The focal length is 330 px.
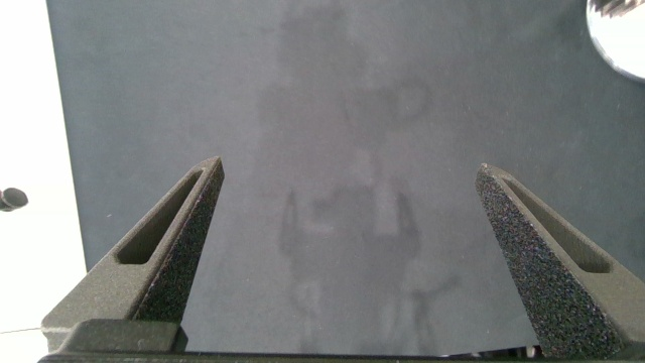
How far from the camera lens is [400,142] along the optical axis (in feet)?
1.033

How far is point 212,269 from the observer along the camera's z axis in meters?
0.326

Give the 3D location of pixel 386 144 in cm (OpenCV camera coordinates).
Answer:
(6.2, -3.5, 31.6)

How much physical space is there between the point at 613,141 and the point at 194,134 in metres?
0.401

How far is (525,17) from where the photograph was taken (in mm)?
307

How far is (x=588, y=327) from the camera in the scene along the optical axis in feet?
0.233

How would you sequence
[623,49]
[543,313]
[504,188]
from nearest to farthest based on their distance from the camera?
1. [543,313]
2. [504,188]
3. [623,49]

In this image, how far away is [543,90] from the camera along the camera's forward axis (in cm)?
30.7

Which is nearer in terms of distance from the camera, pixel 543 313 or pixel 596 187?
pixel 543 313

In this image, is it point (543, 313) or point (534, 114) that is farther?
point (534, 114)

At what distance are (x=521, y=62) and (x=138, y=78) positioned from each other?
0.375 meters

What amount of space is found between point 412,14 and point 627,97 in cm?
21.4

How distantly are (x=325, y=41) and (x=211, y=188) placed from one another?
0.828 ft

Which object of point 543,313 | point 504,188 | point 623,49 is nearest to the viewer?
point 543,313

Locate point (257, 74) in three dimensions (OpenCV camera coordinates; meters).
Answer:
(-0.064, -0.106, 0.322)

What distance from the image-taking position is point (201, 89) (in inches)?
12.78

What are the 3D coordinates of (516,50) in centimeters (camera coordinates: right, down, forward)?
(18.5, -12.4, 30.8)

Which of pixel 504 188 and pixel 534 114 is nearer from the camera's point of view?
pixel 504 188

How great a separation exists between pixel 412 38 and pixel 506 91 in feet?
0.335

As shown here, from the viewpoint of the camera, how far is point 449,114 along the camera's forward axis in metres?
0.312

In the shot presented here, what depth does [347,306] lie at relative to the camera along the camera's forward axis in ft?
1.044

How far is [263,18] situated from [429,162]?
21.5cm

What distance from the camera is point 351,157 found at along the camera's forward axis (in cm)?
31.8
